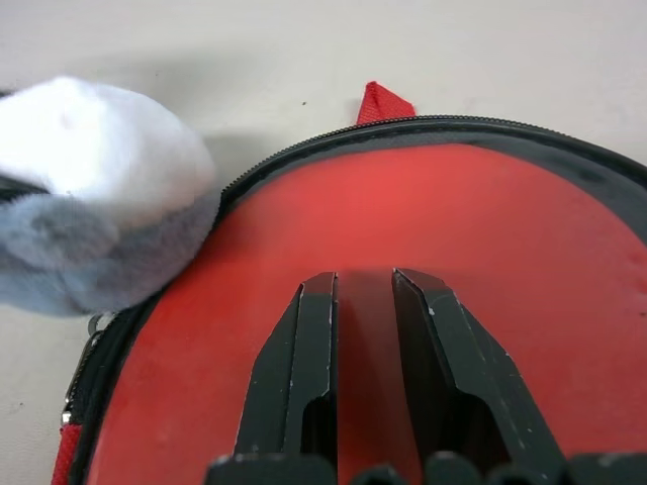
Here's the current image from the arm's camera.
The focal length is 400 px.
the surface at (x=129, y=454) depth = 9.3 centimetres
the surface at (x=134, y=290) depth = 10.5 centimetres
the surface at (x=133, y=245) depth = 10.4 centimetres
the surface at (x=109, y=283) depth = 10.2 centimetres
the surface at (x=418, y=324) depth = 7.7 centimetres
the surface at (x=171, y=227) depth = 10.8 centimetres
